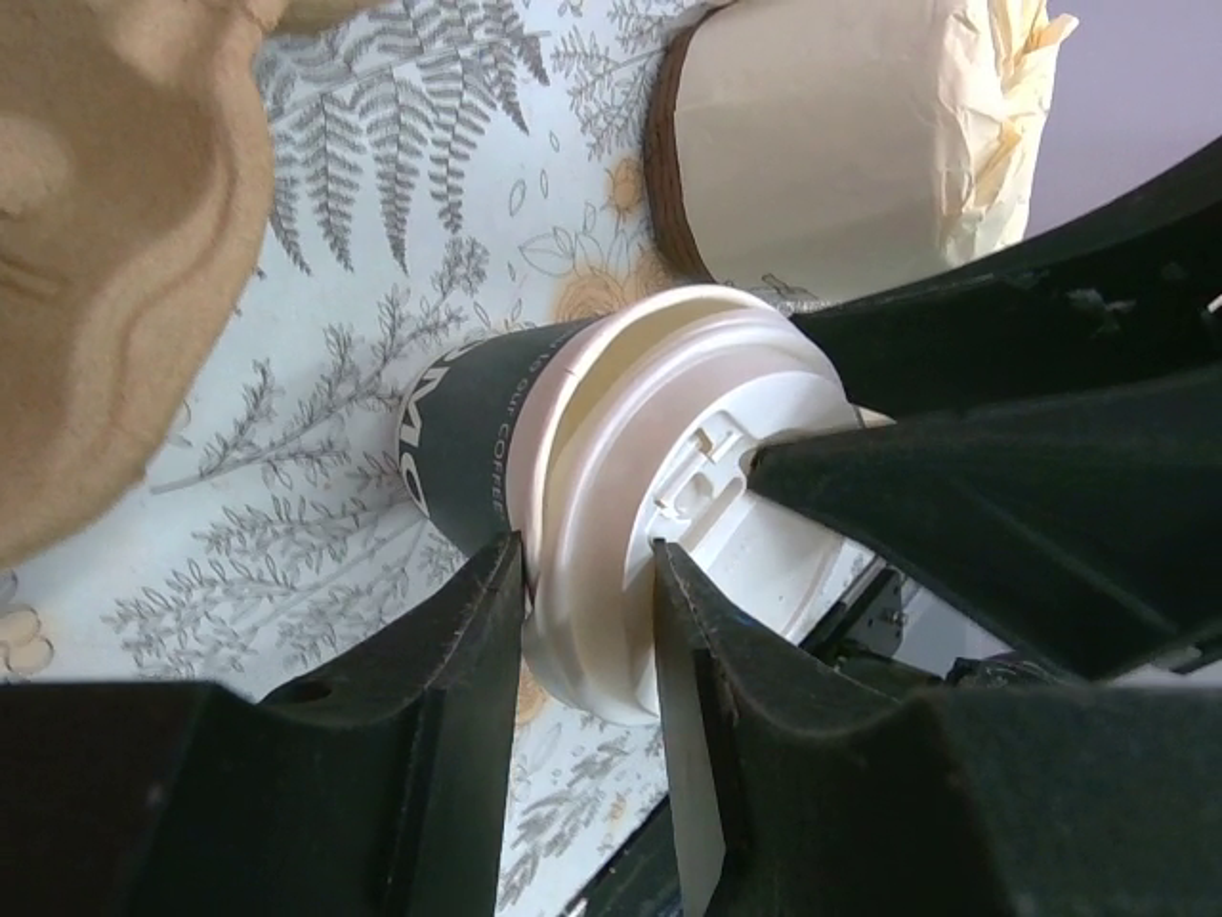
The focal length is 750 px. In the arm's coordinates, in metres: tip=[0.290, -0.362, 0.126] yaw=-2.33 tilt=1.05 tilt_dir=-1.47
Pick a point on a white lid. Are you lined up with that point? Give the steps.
White lid: pixel (652, 469)
Spot straight below the gripper: (449, 520)
Error right in the image: about -0.002 m
Error up in the image: about 0.019 m
Image right, in the arm's axes = (cos(yaw), sin(yaw)) = (cos(-2.33), sin(-2.33)) = (-0.688, -0.725)
Image up, in the arm's axes = (-sin(yaw), cos(yaw)) = (0.725, -0.688)
Move = error right * image right + error up * image up = -0.002 * (-0.688, -0.725) + 0.019 * (0.725, -0.688) = (0.015, -0.012) m
Goal = tip + move = (0.290, -0.362) + (0.015, -0.012) = (0.305, -0.374) m
Length of the move = sqrt(0.015^2 + (-0.012)^2) = 0.019 m
Lined up (within 0.02 m)? 0.019 < 0.02, so yes
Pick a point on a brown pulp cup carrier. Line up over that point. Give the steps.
Brown pulp cup carrier: pixel (134, 125)
Spot straight below the gripper: (449, 520)
Error right in the image: about -0.059 m
Error up in the image: about 0.079 m
Image right, in the arm's axes = (cos(yaw), sin(yaw)) = (cos(-2.33), sin(-2.33)) = (-0.688, -0.725)
Image up, in the arm's axes = (-sin(yaw), cos(yaw)) = (0.725, -0.688)
Move = error right * image right + error up * image up = -0.059 * (-0.688, -0.725) + 0.079 * (0.725, -0.688) = (0.098, -0.012) m
Goal = tip + move = (0.290, -0.362) + (0.098, -0.012) = (0.388, -0.374) m
Length of the move = sqrt(0.098^2 + (-0.012)^2) = 0.099 m
Lined up to begin with (within 0.02 m)? 0.099 >= 0.02, so no
